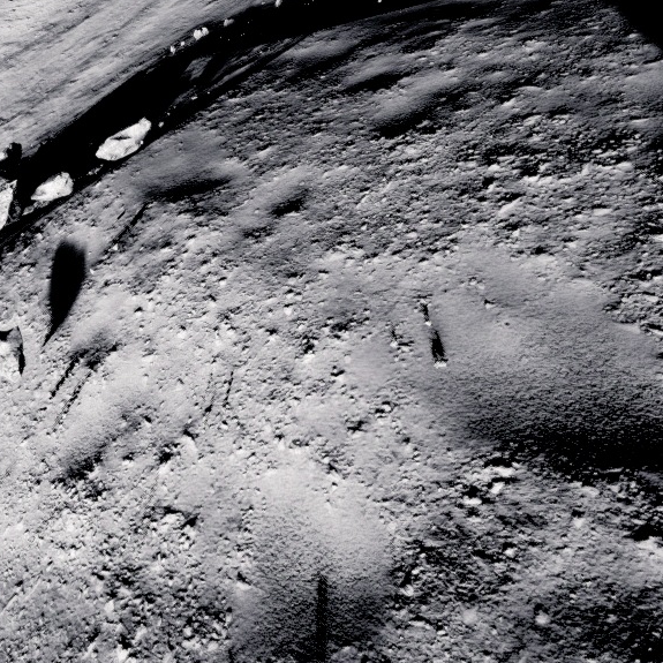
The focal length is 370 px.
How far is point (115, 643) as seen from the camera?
2.15 meters

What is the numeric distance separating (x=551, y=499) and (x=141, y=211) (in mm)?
4394

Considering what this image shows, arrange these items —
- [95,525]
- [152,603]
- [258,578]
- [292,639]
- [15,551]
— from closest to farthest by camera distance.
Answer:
[292,639] → [258,578] → [152,603] → [95,525] → [15,551]

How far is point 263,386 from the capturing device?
8.31 ft

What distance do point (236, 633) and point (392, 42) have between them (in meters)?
6.07

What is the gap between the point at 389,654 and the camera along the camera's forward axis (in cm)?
168

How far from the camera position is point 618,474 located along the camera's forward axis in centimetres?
171

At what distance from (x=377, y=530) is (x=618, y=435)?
1252 millimetres

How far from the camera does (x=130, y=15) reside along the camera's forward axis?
31.9 m

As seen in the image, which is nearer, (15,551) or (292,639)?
(292,639)

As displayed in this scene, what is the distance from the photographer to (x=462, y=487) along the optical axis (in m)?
1.86

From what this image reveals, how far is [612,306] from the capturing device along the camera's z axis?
2.13 meters

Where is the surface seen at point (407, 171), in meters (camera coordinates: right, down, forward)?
(0.64, -1.35, 3.18)

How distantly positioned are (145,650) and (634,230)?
3852mm

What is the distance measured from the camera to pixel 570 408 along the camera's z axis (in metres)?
1.90

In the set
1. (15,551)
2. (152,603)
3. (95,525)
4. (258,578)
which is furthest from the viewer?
(15,551)

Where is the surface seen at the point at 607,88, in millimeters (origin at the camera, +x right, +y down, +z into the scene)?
(2211, -1955, 3109)

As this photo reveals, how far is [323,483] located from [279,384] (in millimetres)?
709

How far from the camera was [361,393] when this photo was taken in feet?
7.38

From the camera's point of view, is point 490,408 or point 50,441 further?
point 50,441

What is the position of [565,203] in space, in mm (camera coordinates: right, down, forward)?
(1578, -862, 2584)

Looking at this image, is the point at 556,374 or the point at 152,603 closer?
the point at 556,374

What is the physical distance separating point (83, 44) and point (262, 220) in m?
44.3
